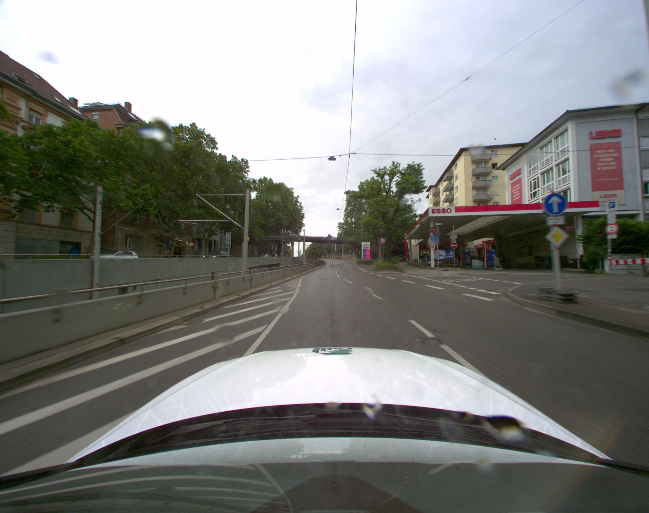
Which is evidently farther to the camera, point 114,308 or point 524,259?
point 524,259

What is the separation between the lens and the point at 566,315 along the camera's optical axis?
544 centimetres

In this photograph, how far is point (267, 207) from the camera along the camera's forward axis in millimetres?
68467

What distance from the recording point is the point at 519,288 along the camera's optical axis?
30.8ft

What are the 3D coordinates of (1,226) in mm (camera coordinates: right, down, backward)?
(-29727, -2534, -22005)

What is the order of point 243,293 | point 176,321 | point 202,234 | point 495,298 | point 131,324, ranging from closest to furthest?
1. point 131,324
2. point 176,321
3. point 495,298
4. point 243,293
5. point 202,234

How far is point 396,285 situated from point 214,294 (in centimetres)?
857

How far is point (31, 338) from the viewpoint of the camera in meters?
3.62

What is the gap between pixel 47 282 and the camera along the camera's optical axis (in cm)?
1061

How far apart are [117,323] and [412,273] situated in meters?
19.8

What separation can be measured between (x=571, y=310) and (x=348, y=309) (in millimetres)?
5143

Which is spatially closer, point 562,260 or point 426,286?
point 426,286

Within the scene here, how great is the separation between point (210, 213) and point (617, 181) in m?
49.8

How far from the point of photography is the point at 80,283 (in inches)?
470

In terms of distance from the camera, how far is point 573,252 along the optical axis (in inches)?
1003

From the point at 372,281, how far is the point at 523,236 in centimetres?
3118

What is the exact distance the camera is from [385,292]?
1021 centimetres

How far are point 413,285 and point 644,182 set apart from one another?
30.9 m

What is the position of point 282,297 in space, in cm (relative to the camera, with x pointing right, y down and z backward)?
(-192, 169, -989)

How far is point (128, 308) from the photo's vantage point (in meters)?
4.80

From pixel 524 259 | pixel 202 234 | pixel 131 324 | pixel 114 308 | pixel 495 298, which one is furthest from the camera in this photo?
pixel 202 234

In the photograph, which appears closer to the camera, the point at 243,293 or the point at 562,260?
the point at 243,293

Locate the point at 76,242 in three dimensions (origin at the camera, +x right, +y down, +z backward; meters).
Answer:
(-29.39, -1.46, -28.22)
